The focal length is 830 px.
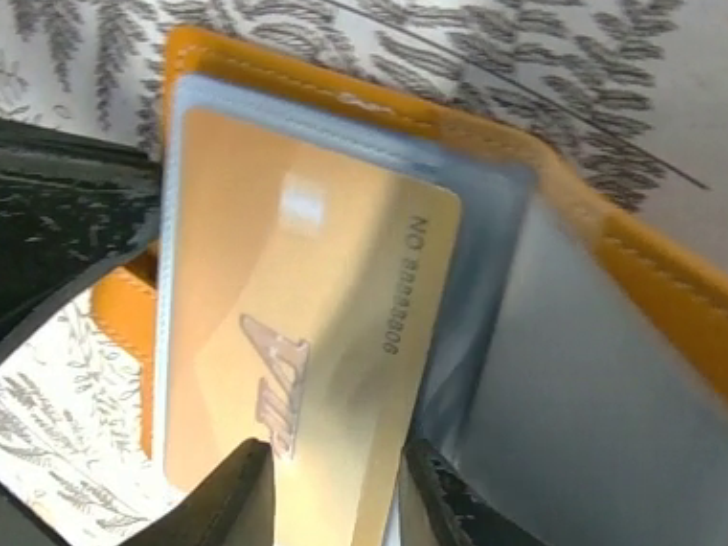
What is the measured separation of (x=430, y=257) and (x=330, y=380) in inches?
1.25

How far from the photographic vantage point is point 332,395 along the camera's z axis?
152 mm

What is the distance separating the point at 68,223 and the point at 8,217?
0.036ft

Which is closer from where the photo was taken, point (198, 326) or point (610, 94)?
point (610, 94)

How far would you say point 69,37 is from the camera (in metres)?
0.176

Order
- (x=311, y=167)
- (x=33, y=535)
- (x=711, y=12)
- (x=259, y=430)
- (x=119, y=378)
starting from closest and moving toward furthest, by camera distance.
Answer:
(x=711, y=12) < (x=311, y=167) < (x=259, y=430) < (x=119, y=378) < (x=33, y=535)

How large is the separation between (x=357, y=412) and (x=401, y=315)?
2.2 cm

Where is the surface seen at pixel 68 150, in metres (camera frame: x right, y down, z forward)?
(-0.054, -0.022, 0.152)

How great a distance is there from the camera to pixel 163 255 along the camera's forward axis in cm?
16.4

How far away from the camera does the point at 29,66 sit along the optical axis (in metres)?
0.186

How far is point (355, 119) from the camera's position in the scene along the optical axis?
0.456 feet

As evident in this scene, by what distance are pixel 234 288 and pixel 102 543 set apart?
0.123 meters

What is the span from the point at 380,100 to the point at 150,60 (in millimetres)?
54

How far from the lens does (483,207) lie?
13.1cm

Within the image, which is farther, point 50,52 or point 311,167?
point 50,52

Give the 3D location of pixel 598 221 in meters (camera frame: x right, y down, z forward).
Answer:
(0.034, -0.007, 0.123)

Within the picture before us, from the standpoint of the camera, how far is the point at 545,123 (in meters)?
0.131

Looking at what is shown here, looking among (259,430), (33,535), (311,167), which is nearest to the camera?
(311,167)

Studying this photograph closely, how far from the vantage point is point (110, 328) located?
0.198 metres

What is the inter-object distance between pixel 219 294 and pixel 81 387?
0.079 metres

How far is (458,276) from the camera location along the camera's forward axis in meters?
0.135

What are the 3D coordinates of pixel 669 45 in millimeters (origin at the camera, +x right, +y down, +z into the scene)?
(42, -31, 119)

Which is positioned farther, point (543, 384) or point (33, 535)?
point (33, 535)
